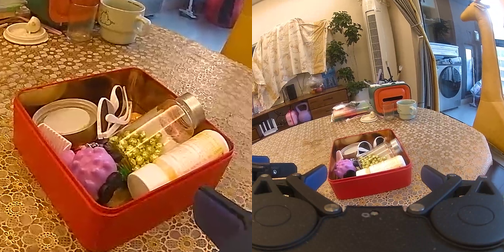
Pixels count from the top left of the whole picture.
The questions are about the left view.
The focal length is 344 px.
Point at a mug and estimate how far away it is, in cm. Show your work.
Position in the image: (122, 19)
Edges: (97, 19), (150, 23)
Apparent size = √((150 − 97)² + (23 − 19)²) = 53 px
True size ≈ 10.0 cm
Distance = focal length × true size / apparent size = 344 × 10.0 / 53 = 64.9 cm
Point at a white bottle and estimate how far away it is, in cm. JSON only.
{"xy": [179, 161], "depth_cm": 31.5}
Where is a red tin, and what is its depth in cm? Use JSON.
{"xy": [115, 214], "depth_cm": 26.2}
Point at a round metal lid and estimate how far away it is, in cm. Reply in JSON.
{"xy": [67, 118], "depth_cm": 38.9}
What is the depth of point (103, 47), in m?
0.642
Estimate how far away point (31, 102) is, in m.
0.390
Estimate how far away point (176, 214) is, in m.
0.336
